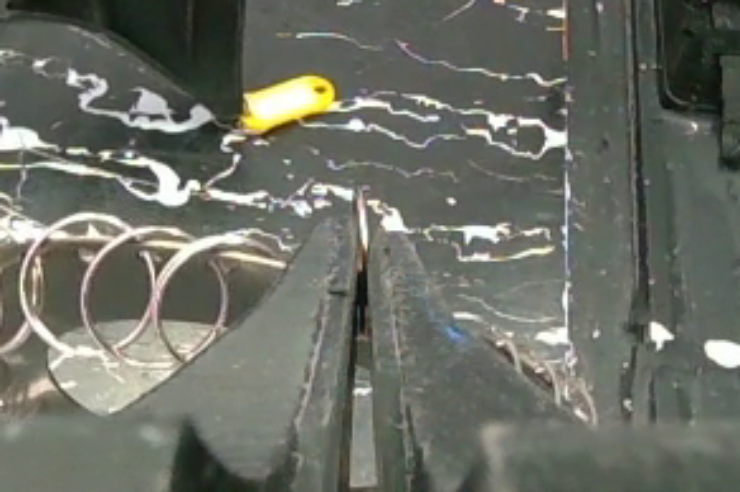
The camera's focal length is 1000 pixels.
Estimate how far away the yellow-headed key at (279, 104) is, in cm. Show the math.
Real span: about 4.8 cm
Opposite edges: (243, 117), (336, 86)
Apparent span = sqrt((336 - 243)^2 + (117 - 86)^2) = 98 px
Depth = focal length * real span / apparent span = 1000 * 4.8 / 98 = 49.0 cm
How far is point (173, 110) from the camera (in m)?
0.471
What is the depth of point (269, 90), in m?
0.475
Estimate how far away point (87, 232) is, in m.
0.428
